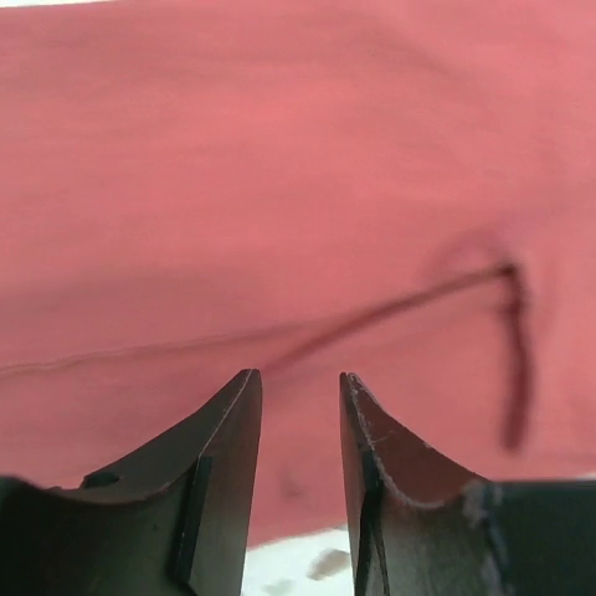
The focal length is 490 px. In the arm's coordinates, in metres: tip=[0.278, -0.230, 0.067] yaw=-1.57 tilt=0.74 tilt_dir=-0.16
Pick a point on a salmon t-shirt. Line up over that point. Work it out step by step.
Salmon t-shirt: pixel (181, 193)
Where the gripper would land: (283, 343)
Error right in the image: about -0.041 m
Error up in the image: about 0.062 m
Image right, in the arm's axes = (cos(yaw), sin(yaw)) = (cos(-1.57), sin(-1.57)) = (0.001, -1.000)
Image up, in the arm's axes = (-sin(yaw), cos(yaw)) = (1.000, 0.001)
Move = error right * image right + error up * image up = -0.041 * (0.001, -1.000) + 0.062 * (1.000, 0.001) = (0.062, 0.041) m
New position = tip + move = (0.278, -0.230) + (0.062, 0.041) = (0.340, -0.189) m
Length of the move = sqrt(0.062^2 + 0.041^2) = 0.074 m
Lined up before the move (within 0.02 m)? 0.074 >= 0.02, so no
